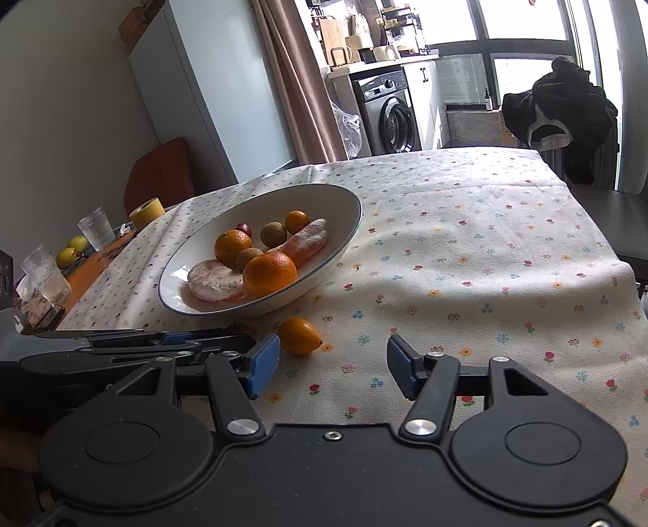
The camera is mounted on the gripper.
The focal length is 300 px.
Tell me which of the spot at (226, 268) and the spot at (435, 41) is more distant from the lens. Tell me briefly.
The spot at (435, 41) is the more distant one.

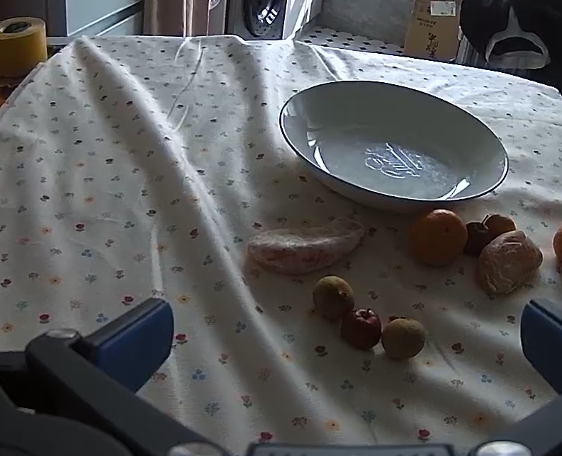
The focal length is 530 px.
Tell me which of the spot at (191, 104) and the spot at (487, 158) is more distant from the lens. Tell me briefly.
The spot at (191, 104) is the more distant one.

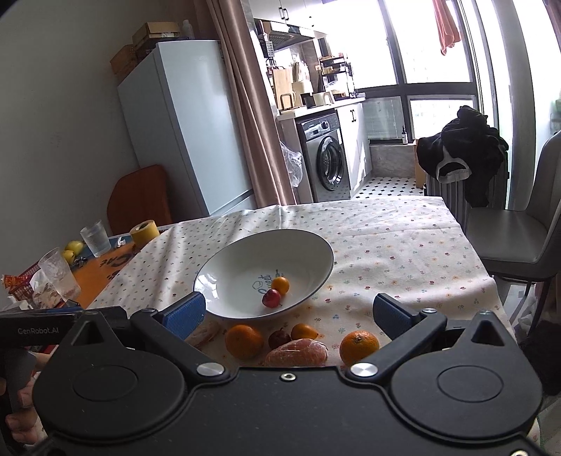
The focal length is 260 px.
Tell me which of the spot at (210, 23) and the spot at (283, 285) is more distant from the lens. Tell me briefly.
The spot at (210, 23) is the more distant one.

